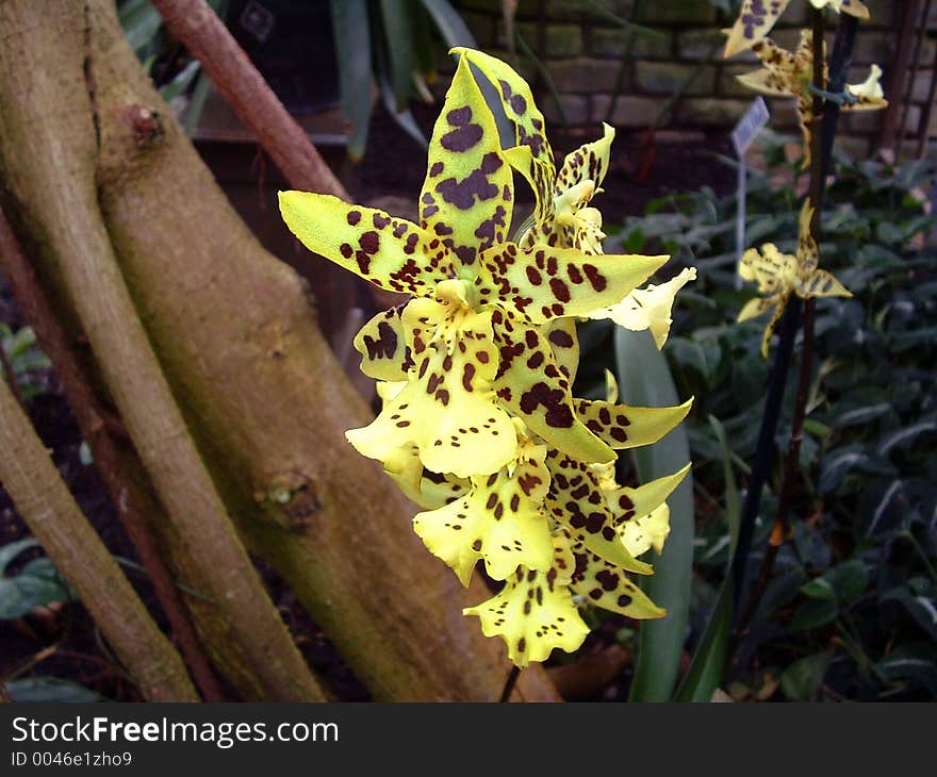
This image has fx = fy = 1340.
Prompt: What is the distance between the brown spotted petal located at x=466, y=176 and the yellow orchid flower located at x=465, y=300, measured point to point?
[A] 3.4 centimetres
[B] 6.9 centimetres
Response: [A]

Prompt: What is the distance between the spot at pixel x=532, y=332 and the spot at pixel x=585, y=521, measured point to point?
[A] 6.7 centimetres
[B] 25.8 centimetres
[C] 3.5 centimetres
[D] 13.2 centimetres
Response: [A]

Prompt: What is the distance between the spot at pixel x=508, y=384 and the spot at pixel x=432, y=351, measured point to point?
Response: 2.3 centimetres

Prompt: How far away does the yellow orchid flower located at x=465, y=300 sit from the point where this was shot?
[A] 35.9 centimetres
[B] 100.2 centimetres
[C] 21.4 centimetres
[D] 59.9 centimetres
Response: [A]

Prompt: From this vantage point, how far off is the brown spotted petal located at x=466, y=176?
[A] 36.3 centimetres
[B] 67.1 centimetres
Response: [A]

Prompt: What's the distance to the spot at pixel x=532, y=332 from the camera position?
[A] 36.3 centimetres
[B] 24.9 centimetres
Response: [A]

